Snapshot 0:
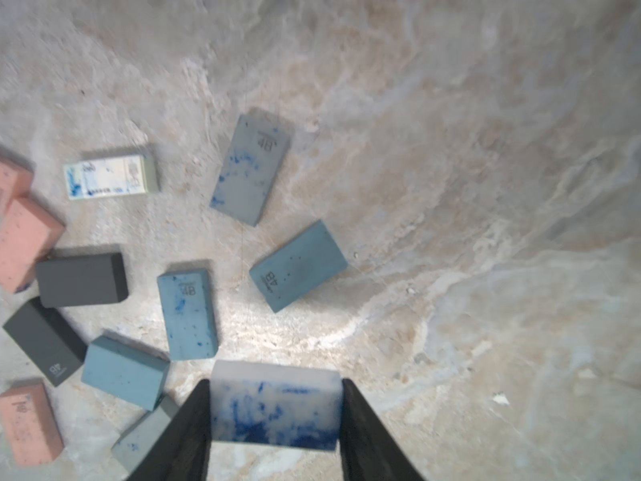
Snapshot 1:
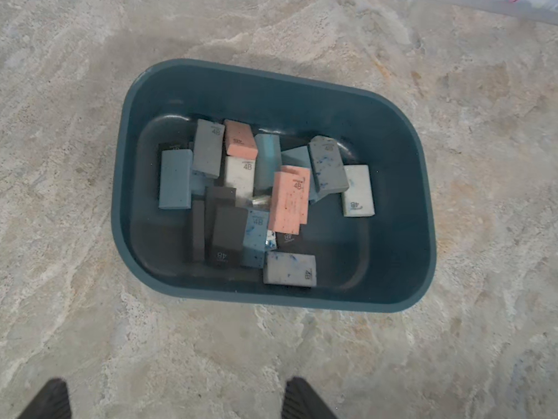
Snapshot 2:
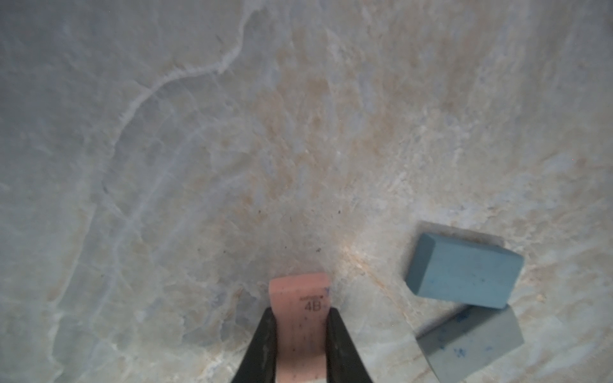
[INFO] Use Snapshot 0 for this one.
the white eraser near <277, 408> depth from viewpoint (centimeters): 8.3
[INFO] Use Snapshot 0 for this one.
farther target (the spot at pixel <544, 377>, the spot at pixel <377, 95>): spot at pixel <544, 377>
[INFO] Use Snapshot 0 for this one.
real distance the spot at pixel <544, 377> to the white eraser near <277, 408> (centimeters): 15.2
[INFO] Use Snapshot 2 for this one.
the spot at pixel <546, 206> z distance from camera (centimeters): 9.7
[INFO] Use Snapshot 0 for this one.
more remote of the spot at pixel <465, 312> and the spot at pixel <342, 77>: spot at pixel <465, 312>
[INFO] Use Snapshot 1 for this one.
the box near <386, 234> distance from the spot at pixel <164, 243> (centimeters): 19.2
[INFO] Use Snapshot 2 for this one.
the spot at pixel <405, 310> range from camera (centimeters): 10.3
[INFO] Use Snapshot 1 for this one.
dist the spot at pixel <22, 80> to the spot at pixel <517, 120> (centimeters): 53.2
